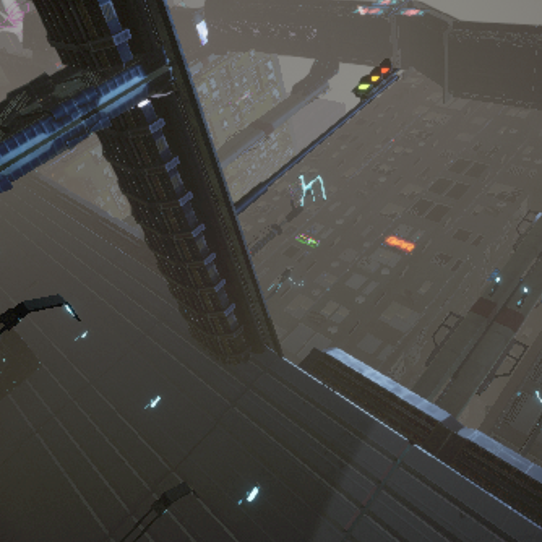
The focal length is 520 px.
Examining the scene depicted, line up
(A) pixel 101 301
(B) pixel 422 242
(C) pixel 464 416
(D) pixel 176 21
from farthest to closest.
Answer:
(D) pixel 176 21 > (C) pixel 464 416 > (B) pixel 422 242 > (A) pixel 101 301

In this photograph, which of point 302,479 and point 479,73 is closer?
point 302,479

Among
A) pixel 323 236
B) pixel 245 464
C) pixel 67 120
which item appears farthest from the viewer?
pixel 323 236

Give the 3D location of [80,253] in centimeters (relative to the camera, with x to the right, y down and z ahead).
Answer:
(-1128, -111, 2971)

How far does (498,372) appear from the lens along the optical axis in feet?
152

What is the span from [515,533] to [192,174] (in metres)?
13.8

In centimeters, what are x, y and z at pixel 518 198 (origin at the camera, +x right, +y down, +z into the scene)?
(1901, -592, 4183)

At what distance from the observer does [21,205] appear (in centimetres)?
3515

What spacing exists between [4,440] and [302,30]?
136 ft

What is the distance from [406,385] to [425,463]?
18276 mm

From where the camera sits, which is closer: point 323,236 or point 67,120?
point 67,120

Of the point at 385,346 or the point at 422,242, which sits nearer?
the point at 385,346

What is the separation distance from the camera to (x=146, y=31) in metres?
12.6

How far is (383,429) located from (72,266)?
62.4ft

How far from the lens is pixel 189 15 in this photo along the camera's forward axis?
5635 centimetres

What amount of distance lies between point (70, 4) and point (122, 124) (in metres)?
3.43

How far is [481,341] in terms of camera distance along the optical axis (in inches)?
1013

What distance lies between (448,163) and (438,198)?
14.1ft

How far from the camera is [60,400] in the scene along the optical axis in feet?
74.3

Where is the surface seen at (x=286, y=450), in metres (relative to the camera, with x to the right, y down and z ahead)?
(0.43, 6.14, 19.26)

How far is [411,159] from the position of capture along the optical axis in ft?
150

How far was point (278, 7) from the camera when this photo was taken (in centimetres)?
4839

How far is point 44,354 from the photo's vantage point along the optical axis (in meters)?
24.7
